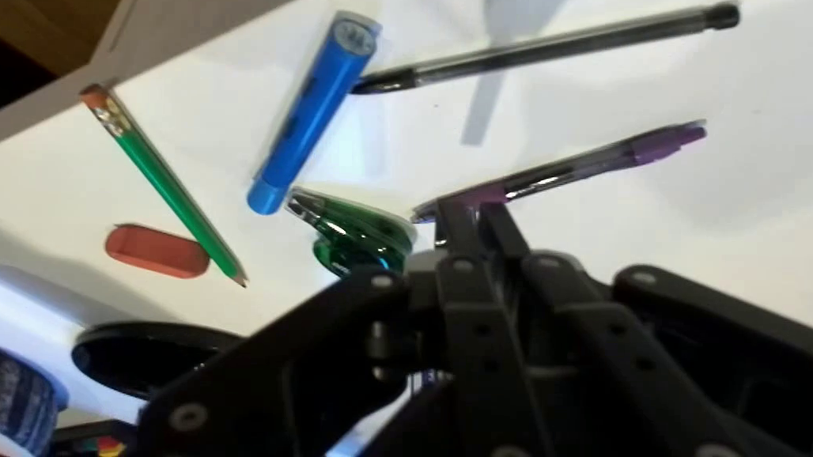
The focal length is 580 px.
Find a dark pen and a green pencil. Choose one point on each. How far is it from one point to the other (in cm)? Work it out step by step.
Dark pen: pixel (647, 147), depth ≈ 24.9 cm
Green pencil: pixel (96, 96), depth ≈ 24.1 cm
Gap in the image plane ≈ 23.4 cm
Depth gap = 24.9 − 24.1 = 0.8 cm
Straight-line distance = √(gap in the image plane² + depth gap²) = √(23.4² + 0.8²) = 23.4 cm
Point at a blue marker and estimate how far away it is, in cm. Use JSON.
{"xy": [349, 47], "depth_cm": 20.6}
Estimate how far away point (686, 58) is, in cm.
21.7
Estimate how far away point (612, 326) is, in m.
0.10
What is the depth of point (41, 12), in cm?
122.9
